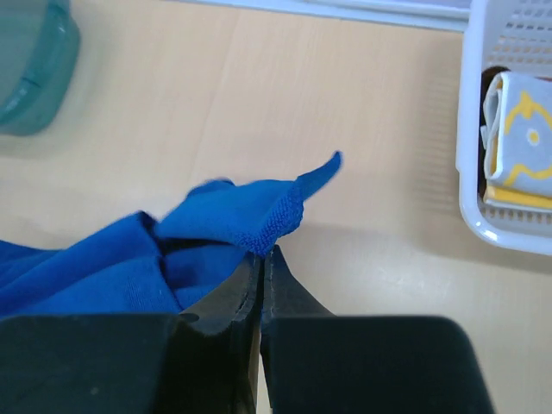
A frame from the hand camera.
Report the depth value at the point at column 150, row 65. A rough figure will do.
roughly 457 millimeters
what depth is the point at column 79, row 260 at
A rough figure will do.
roughly 321 millimeters
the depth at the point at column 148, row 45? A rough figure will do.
roughly 465 millimeters
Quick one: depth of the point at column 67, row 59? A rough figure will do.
roughly 447 millimeters
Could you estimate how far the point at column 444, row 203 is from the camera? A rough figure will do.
roughly 378 millimeters
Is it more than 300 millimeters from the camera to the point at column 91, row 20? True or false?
true
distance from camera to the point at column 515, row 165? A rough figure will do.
roughly 299 millimeters
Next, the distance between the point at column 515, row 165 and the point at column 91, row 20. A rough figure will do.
roughly 563 millimeters
